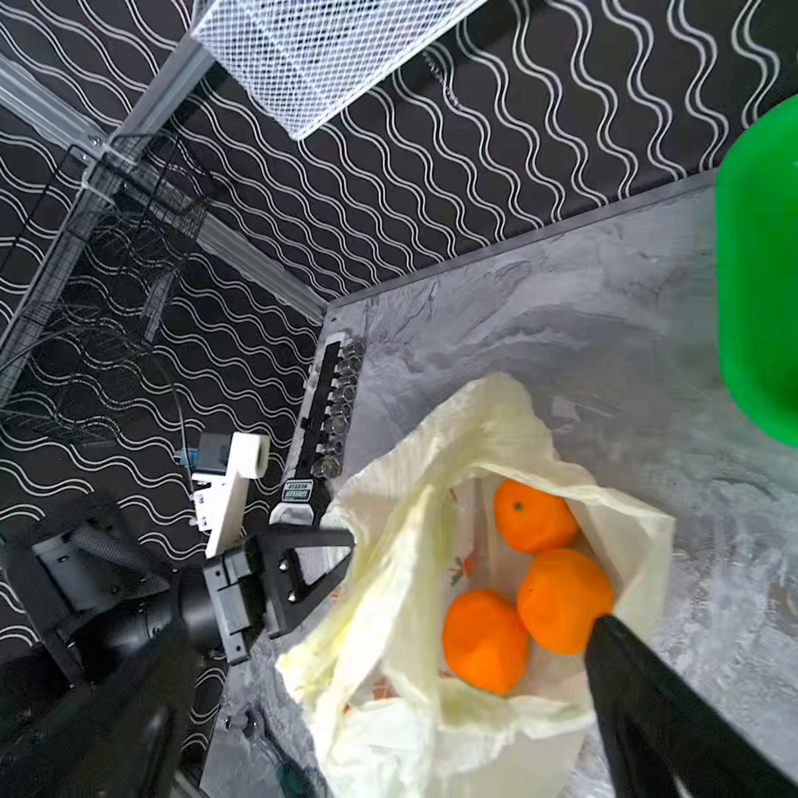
<question>Is the gripper going to be short of the orange located at column 568, row 594 even after moving 8 centimetres in the direction it points?
(1) Yes (2) No</question>
<answer>1</answer>
<question>Work out how far left or right the orange located at column 568, row 594 is from the claw.
(1) right by 13.3 centimetres (2) left by 13.3 centimetres</question>
<answer>1</answer>
